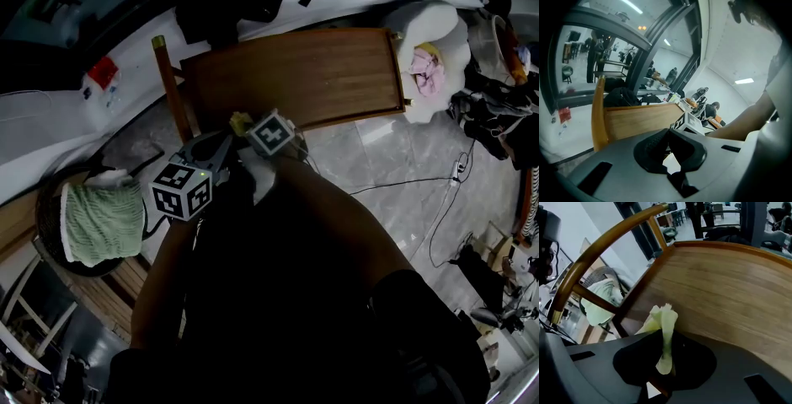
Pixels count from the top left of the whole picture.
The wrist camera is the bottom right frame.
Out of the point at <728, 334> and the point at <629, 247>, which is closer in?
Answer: point at <728, 334>
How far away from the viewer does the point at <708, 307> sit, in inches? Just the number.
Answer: 4.4
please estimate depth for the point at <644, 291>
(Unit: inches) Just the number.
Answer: 7.1
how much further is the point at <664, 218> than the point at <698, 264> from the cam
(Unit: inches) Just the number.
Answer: 72.3
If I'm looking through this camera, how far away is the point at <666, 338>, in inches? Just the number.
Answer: 4.2
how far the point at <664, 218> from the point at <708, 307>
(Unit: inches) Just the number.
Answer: 143.5
